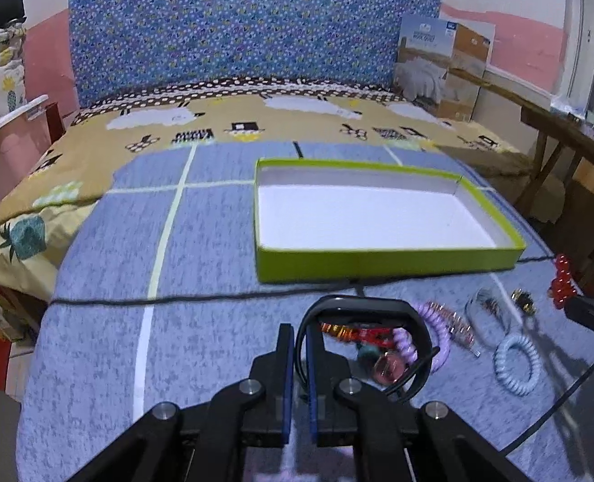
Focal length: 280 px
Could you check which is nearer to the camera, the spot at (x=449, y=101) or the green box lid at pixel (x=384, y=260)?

green box lid at pixel (x=384, y=260)

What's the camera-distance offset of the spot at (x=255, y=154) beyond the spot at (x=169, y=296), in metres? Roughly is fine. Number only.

0.19

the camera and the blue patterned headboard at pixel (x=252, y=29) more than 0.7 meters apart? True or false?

True

